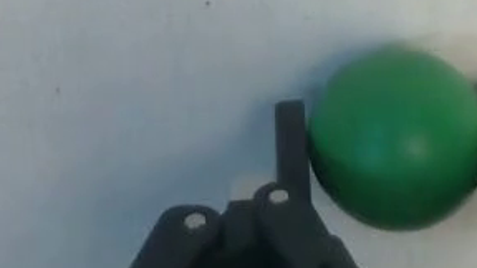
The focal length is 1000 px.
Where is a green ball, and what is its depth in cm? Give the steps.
Pixel: (396, 136)
Edges: (324, 82), (471, 193)
Size in pixels = √((471 − 324)² + (193 − 82)²) = 184 px
Actual size ≈ 4.6 cm
Distance from the camera = focal length × actual size ÷ size in pixels = 1000 × 4.6 ÷ 184 = 25.0 cm
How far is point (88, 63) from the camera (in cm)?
25.9
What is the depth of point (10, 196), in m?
0.289
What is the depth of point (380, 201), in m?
0.242
